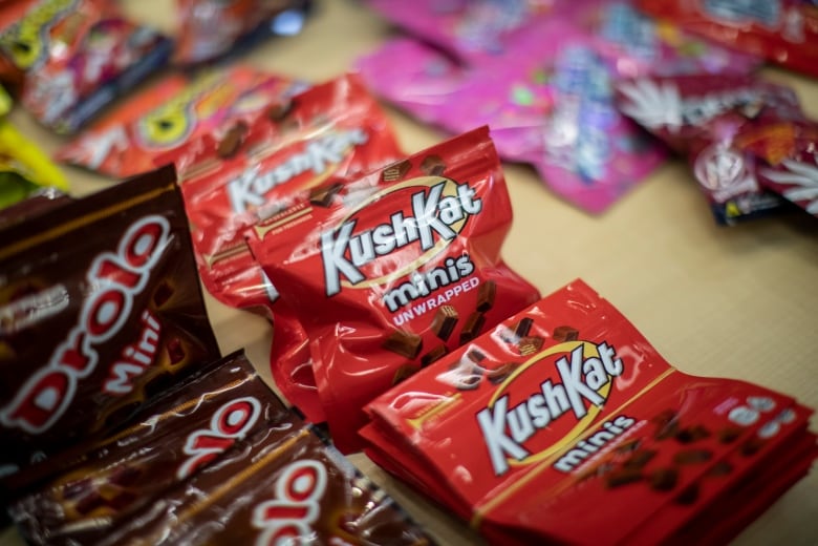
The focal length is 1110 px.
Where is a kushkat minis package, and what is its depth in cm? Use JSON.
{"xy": [395, 269], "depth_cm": 40.9}
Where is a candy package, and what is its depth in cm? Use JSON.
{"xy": [587, 435], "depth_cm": 38.0}
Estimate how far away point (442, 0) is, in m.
0.611
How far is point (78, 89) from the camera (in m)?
0.564
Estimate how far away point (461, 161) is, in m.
0.420
